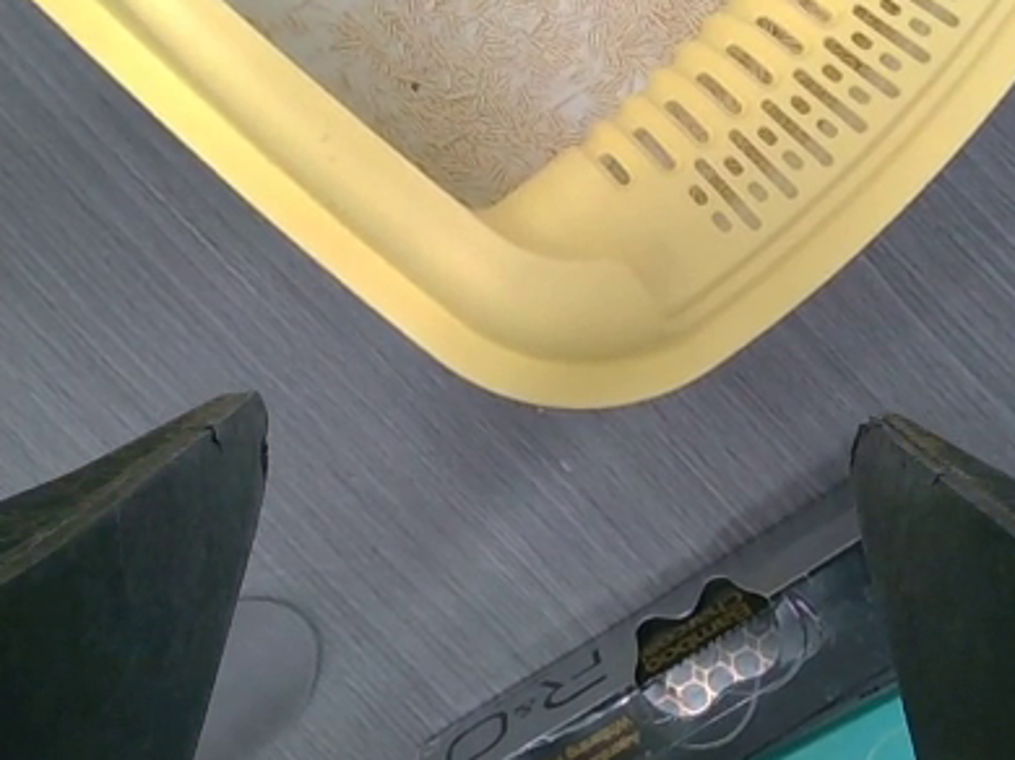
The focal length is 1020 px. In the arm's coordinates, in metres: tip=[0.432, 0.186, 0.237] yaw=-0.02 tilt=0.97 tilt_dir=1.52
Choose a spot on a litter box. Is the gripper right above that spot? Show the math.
Litter box: pixel (664, 238)
Going straight down, the gripper lands at: (540, 412)
Offset right in the image ≈ 0.033 m
Offset up in the image ≈ 0.048 m
Image right, in the arm's axes = (cos(yaw), sin(yaw)) = (cos(-0.02), sin(-0.02)) = (1.000, -0.020)
Image up, in the arm's axes = (-sin(yaw), cos(yaw)) = (0.020, 1.000)
Move = offset right × image right + offset up × image up = 0.033 × (1.000, -0.020) + 0.048 × (0.020, 1.000) = (0.034, 0.047) m
Goal = tip + move = (0.432, 0.186) + (0.034, 0.047) = (0.466, 0.233) m
Length of the move = √(0.034² + 0.047²) = 0.058 m
Lined up (within 0.02 m)? 0.058 ≥ 0.02, so no
